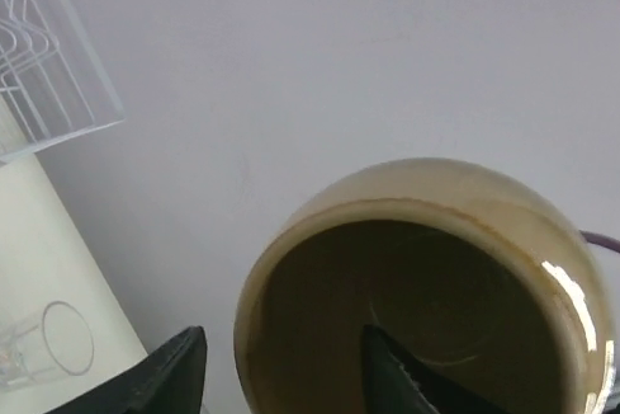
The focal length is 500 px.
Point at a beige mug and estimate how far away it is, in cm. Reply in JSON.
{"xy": [441, 252], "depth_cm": 16.3}
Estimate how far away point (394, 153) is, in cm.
63.8
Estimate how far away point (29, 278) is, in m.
0.497
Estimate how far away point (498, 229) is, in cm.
9.8
